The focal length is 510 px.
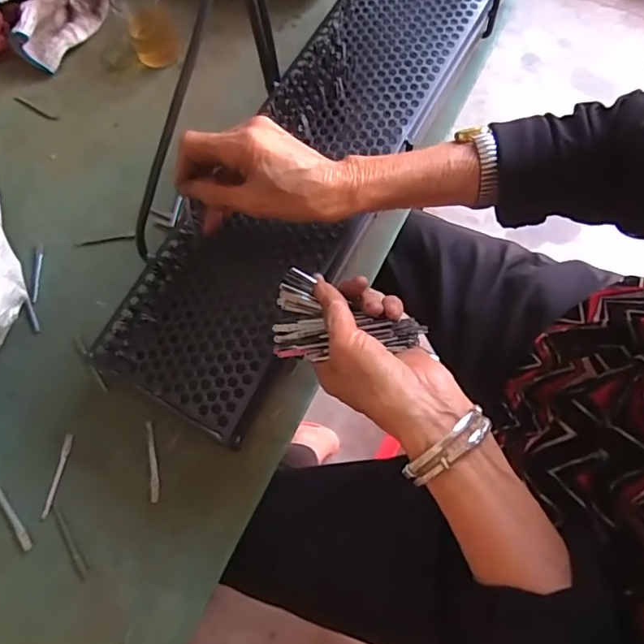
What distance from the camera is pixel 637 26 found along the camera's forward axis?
1.284m

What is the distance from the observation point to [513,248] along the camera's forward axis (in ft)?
1.822

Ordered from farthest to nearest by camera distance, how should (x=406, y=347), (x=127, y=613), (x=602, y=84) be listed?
(x=602, y=84) → (x=127, y=613) → (x=406, y=347)

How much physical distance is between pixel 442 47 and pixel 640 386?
1.159ft

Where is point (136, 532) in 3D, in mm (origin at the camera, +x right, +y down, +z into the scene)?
(-154, 173, 449)

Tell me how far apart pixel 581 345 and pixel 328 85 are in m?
0.321

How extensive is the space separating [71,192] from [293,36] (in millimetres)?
326

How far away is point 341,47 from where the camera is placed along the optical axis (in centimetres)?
47.3

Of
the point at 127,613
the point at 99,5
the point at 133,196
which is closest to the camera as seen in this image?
the point at 127,613

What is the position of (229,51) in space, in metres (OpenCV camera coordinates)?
(-0.111, -0.325, 0.585)

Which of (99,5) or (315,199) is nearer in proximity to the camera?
(315,199)

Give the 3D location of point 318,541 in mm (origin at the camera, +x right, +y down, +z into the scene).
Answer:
(-2, 202, 502)

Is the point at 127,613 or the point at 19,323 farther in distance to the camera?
the point at 19,323

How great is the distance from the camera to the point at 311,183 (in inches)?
14.03

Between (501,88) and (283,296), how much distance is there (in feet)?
3.906

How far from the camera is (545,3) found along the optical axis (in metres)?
1.328

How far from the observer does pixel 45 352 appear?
0.495 m

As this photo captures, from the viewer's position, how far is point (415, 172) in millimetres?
372

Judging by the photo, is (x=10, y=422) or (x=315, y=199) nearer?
(x=315, y=199)

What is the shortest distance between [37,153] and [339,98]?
352 millimetres

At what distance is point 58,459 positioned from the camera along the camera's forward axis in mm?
469

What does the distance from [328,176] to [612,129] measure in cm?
20.4

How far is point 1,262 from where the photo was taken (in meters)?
0.469
